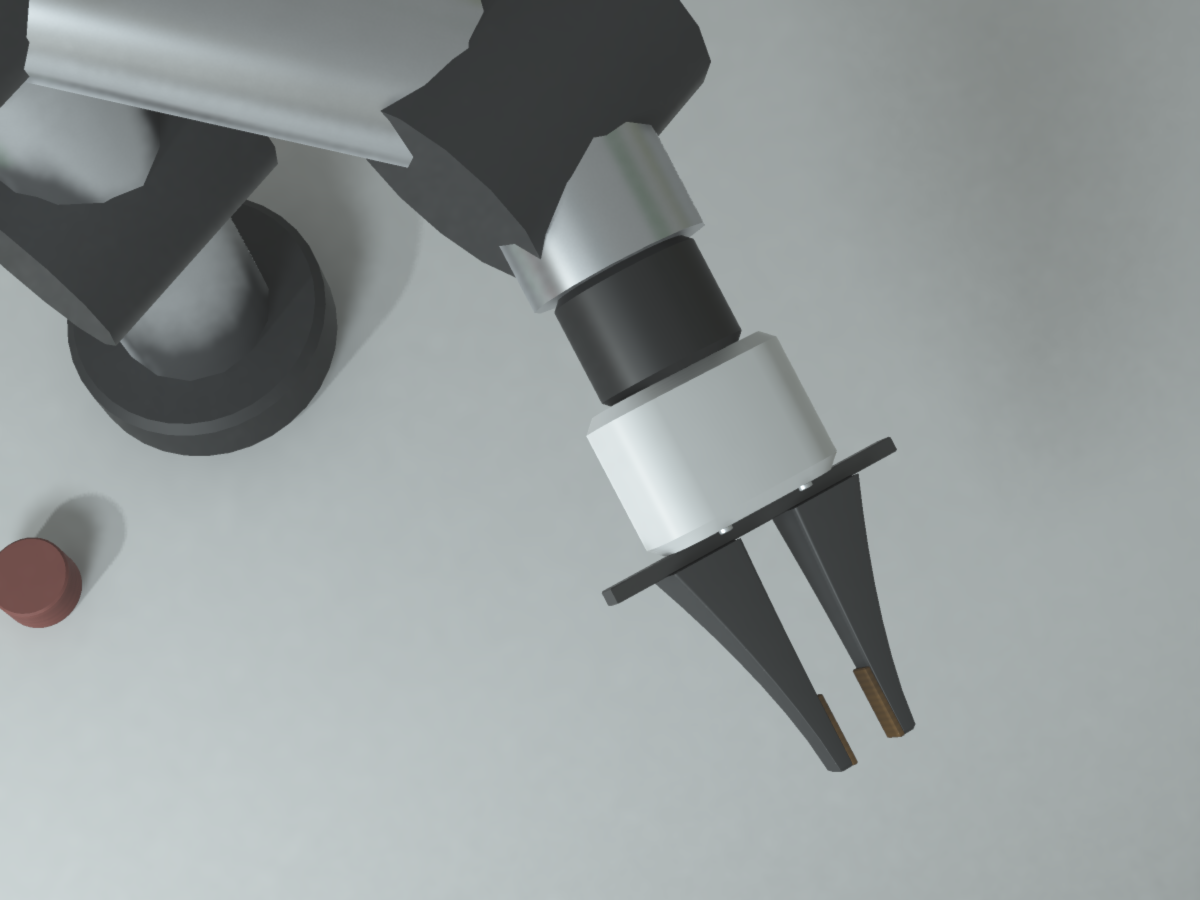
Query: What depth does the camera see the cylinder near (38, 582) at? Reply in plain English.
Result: The cylinder near (38, 582) has a depth from the camera of 93.4 centimetres.
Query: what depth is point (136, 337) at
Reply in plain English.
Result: As far as I can tell, point (136, 337) is 90.5 centimetres from the camera.
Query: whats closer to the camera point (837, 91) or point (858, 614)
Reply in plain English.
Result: Between point (837, 91) and point (858, 614), the one that comes first in depth is point (858, 614).
